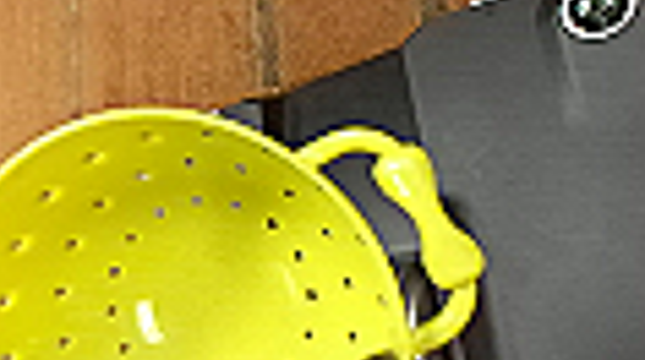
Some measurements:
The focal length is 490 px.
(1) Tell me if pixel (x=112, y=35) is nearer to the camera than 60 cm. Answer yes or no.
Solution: no
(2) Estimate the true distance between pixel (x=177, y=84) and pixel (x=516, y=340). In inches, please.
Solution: 33.6 in
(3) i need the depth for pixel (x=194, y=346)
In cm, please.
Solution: 16.4 cm
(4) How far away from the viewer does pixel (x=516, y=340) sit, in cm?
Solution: 42.6 cm
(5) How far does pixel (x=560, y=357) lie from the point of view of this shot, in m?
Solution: 0.409 m
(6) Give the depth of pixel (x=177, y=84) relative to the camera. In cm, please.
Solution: 104.8 cm
